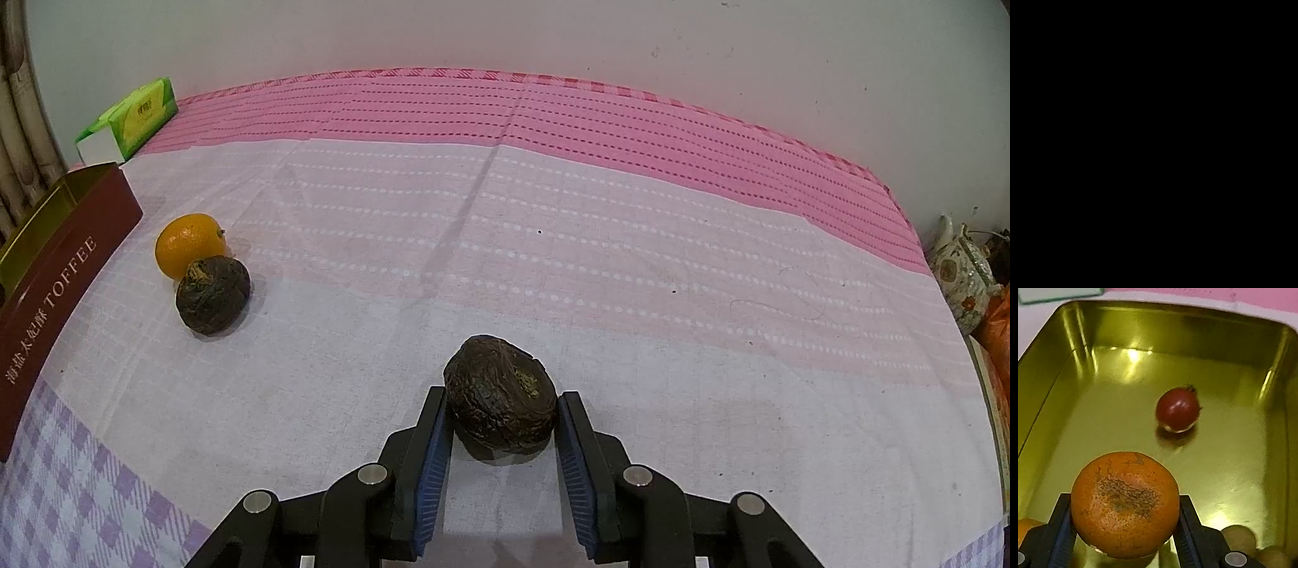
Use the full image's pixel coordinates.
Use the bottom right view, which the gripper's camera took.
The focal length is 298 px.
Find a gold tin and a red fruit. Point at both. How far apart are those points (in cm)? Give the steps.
Gold tin: pixel (1044, 368), depth ≈ 20.7 cm
Red fruit: pixel (1179, 408), depth ≈ 17.5 cm
Gap in the image plane ≈ 9.5 cm
Depth gap = 20.7 − 17.5 = 3.2 cm
Straight-line distance = √(gap in the image plane² + depth gap²) = √(9.5² + 3.2²) = 10.0 cm
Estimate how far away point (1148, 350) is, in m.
0.237
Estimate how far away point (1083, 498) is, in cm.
10.3
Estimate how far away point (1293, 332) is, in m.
0.170
